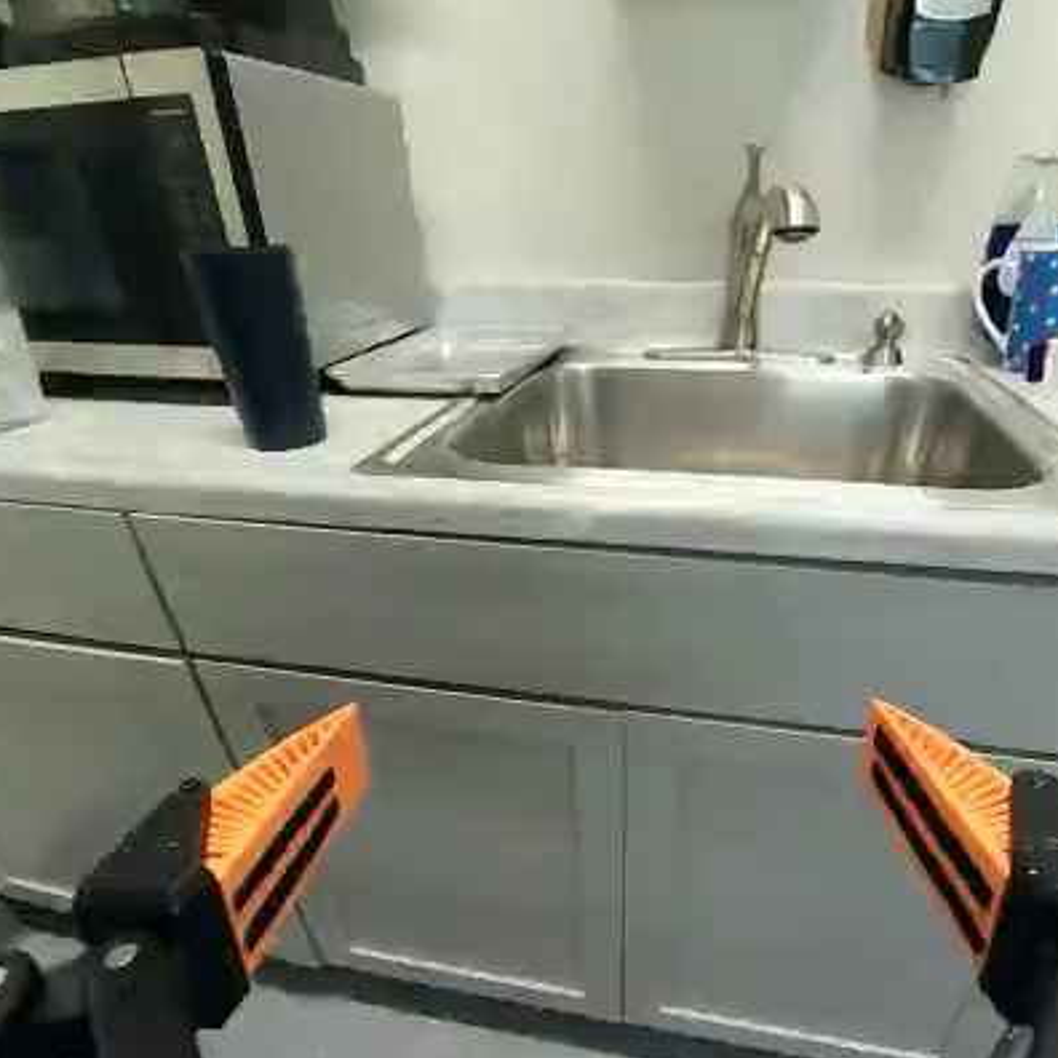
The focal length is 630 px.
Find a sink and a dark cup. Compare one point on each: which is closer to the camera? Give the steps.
Sink: pixel (797, 420), depth ~ 86.1 cm
Dark cup: pixel (260, 345), depth ~ 53.9 cm
Comparison: 53.9 < 86.1
Closer to the camera: dark cup
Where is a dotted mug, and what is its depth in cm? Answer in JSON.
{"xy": [1056, 297], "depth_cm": 73.5}
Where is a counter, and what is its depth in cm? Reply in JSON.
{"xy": [749, 533], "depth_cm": 47.2}
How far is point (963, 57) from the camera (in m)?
0.71
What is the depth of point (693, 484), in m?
0.51
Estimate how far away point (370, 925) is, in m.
0.84
